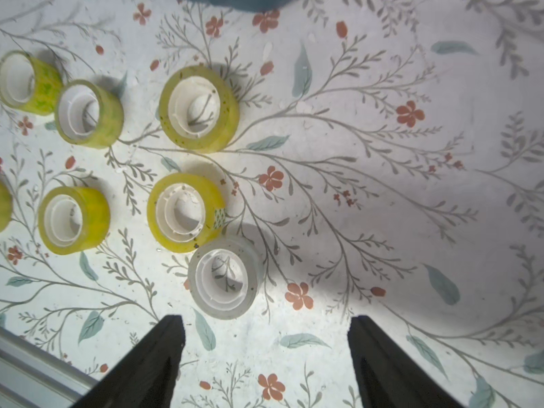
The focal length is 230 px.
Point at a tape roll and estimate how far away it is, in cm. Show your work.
Pixel: (199, 105)
Opposite edges: (161, 96), (238, 122)
Size in pixels = √((238 − 161)² + (122 − 96)²) = 81 px
True size ≈ 5.1 cm
Distance from the camera = focal length × true size / size in pixels = 230 × 5.1 / 81 = 14.5 cm
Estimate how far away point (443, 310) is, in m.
0.13
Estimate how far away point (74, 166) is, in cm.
18.4
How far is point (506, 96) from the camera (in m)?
0.12
